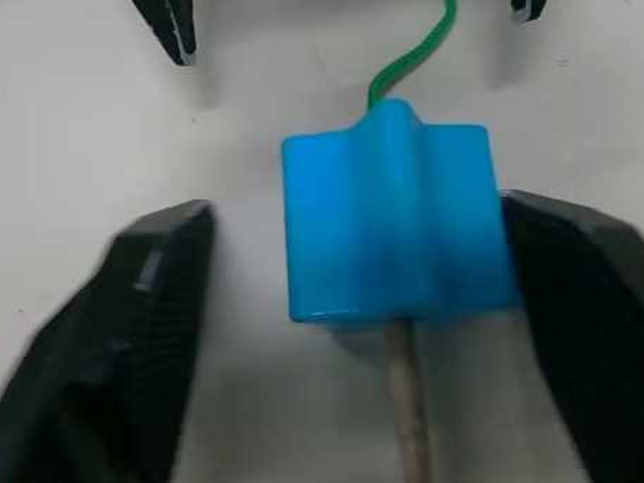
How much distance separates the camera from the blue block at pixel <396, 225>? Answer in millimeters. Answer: Looks like 80 millimeters.
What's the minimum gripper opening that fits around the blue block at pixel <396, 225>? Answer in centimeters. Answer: 3 centimeters, roughly.
